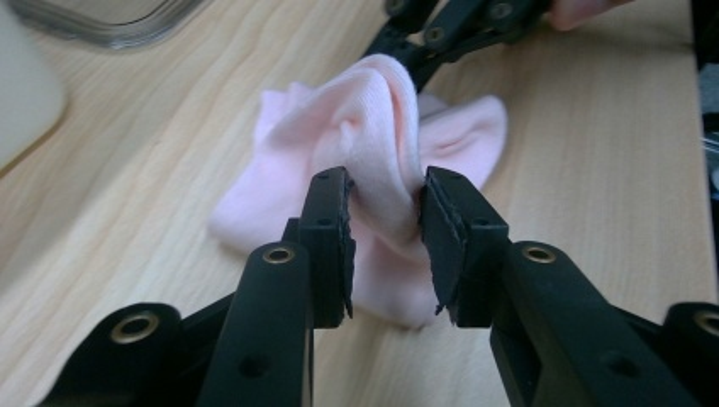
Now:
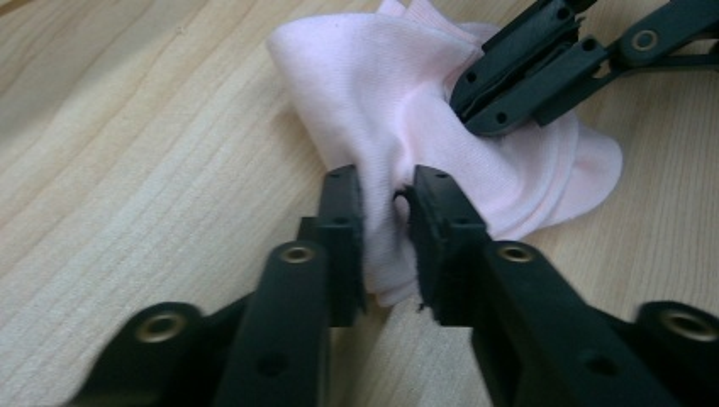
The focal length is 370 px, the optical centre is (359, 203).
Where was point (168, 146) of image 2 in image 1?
[159, 239]
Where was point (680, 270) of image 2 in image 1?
[615, 255]
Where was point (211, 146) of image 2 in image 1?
[193, 231]
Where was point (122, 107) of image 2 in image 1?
[120, 214]
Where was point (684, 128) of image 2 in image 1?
[607, 123]
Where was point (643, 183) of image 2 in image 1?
[573, 183]
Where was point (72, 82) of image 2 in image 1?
[79, 202]
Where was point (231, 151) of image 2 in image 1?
[209, 232]
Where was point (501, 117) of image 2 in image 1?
moved
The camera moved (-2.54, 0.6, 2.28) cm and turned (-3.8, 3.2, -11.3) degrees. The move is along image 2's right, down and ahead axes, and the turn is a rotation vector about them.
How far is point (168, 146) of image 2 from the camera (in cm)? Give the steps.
In image 1: (159, 239)
Lens distortion: small
Corrected for the turn = (159, 239) rotated by (3.8, -3.2, 11.3) degrees = (131, 172)
Disparity in x = 131 - 168 = -37 px
Pixels from centre = 131 - 359 = -228 px
Depth = (focal length · move right - pixels from centre · move ahead) / disparity = (370 · (-2.54) - (-228) · 2.28) / (-37) = (-939.8 - (-519.84)) / (-37) = -419.96 / (-37) = 11.4 cm
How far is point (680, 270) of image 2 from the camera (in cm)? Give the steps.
In image 1: (615, 255)
Lens distortion: small
Corrected for the turn = (615, 255) rotated by (3.8, -3.2, 11.3) degrees = (571, 274)
Disparity in x = 571 - 680 = -109 px
Pixels from centre = 571 - 359 = 212 px
Depth = (focal length · move right - pixels from centre · move ahead) / disparity = (370 · (-2.54) - 212 · 2.28) / (-109) = (-939.8 - 483.36) / (-109) = -1423.16 / (-109) = 13.1 cm
